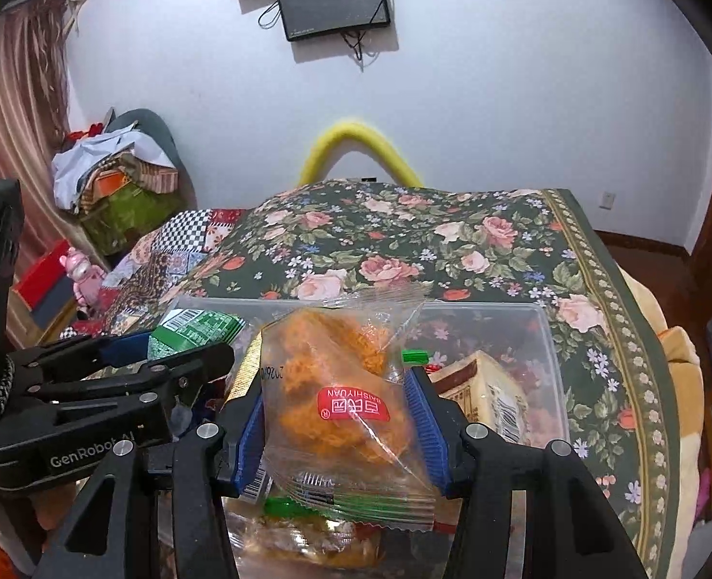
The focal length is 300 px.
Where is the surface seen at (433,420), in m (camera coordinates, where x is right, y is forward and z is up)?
(0.023, 0.078, -0.037)

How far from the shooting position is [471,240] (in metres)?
0.354

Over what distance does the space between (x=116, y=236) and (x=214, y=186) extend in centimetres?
59.0

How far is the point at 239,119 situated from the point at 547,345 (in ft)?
4.694

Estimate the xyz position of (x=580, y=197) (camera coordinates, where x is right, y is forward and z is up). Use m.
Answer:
(1.094, 1.088, 0.455)

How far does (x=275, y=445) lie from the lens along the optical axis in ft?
0.274

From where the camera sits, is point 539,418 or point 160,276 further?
point 160,276

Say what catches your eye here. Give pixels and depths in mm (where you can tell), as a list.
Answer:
- yellow arch (354, 131): 1110 mm
- screen (336, 6)
- tan packet (487, 391): 110 mm

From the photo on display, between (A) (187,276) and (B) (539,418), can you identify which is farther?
(A) (187,276)

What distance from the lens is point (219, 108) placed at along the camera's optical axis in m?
1.095

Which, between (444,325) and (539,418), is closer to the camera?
(539,418)

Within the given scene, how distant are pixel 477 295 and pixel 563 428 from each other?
0.648 feet

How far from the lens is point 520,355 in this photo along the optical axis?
0.158 meters

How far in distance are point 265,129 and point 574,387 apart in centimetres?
138.9

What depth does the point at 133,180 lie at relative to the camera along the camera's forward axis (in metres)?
1.054

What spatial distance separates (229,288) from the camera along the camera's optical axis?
1.044 feet

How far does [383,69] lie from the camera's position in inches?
36.46

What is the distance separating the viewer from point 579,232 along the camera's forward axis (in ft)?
1.040
